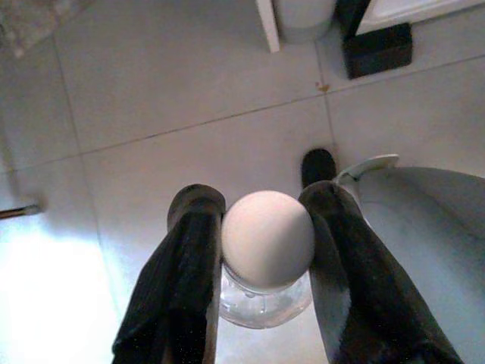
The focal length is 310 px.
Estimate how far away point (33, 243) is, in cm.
80.5
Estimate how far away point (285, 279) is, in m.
0.077
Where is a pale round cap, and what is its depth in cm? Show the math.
Location: (268, 243)
Edges: (268, 191), (268, 290)
Apparent size = 290 - 191 = 99 px
Physical size ≈ 2.6 cm
Depth = focal length · physical size / apparent size = 310 · 2.6 / 99 = 8.1 cm
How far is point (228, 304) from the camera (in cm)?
9.8
